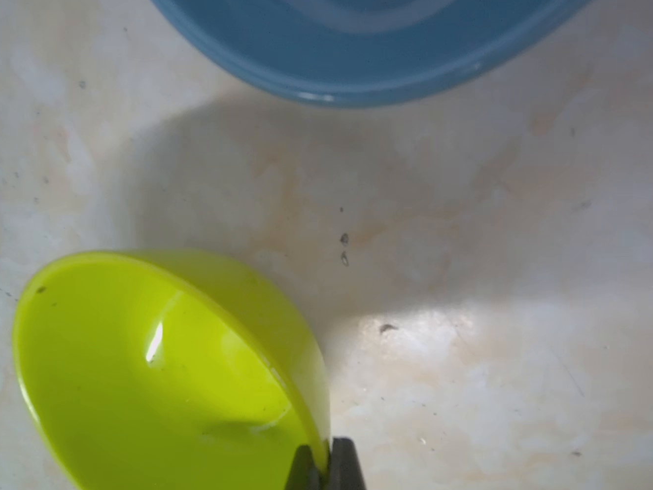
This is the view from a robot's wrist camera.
Please determine how far apart the lime-green bowl at (160,381) and the plain blue bowl at (357,13) are.
1: 0.086 m
2: 0.234 m
3: 0.385 m
4: 0.142 m
Answer: 4
I want to know how far the lime-green bowl at (160,381) is from the camera.
1: 1.117 m
2: 0.133 m
3: 0.271 m
4: 0.550 m
Answer: 2
How long would a straight line from pixel (122,470) to pixel (198,386) be?
1: 0.037 m
2: 0.075 m
3: 0.154 m
4: 0.313 m
Answer: 1
distance from camera to pixel (198,386)?
1: 0.135 m
2: 0.245 m
Answer: 1
